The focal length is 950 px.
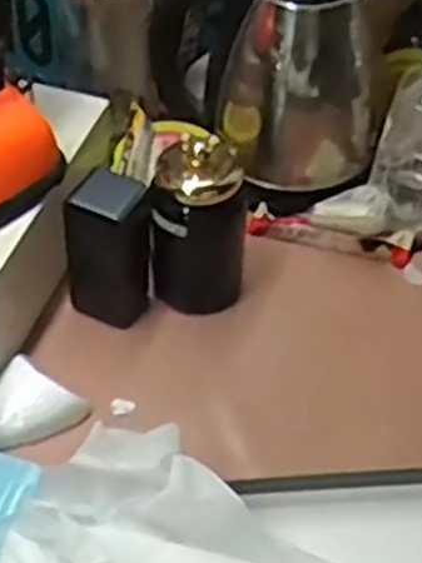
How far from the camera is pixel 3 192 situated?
70.2 cm

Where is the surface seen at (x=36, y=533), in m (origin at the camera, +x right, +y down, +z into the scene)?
(-0.119, 0.173, 0.637)

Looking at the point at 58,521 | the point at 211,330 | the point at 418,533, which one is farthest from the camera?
the point at 211,330

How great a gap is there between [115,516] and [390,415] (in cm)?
26.7

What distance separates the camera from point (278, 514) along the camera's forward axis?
67.5 centimetres

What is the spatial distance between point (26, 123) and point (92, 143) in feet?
0.340

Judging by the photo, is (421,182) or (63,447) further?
(421,182)

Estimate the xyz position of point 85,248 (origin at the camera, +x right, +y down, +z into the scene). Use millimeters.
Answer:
(-99, -26, 749)

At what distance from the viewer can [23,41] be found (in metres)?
0.980

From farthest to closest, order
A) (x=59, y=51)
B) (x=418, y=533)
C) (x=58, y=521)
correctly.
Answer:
(x=59, y=51) → (x=418, y=533) → (x=58, y=521)

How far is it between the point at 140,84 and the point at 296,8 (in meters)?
0.174

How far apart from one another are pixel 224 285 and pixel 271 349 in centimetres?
6.6

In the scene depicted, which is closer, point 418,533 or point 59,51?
point 418,533

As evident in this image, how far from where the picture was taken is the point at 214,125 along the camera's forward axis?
865 millimetres

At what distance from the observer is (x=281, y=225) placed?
0.864 m

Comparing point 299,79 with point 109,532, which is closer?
point 109,532

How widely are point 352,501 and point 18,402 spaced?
0.259 m

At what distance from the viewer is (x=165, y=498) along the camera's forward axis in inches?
24.33

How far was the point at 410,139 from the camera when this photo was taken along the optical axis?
0.881 metres

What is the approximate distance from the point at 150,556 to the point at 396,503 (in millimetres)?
199

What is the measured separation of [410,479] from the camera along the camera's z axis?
694 mm

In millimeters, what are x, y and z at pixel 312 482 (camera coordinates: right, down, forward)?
(73, 145, 686)

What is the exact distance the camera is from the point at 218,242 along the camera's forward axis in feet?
2.511
